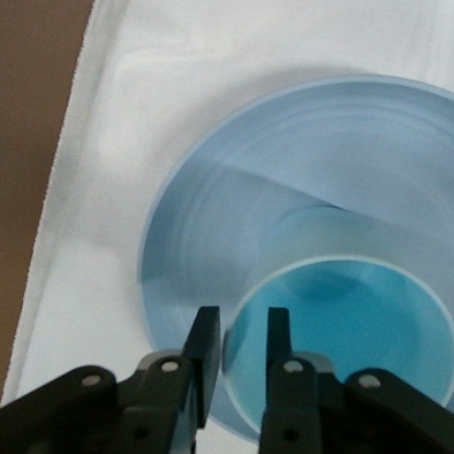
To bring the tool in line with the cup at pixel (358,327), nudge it right.
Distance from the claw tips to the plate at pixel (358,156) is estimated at 10.1 centimeters.
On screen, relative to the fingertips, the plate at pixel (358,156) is higher.
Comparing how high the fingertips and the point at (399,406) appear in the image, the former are higher.
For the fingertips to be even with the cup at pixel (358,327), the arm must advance 3.9 centimeters.
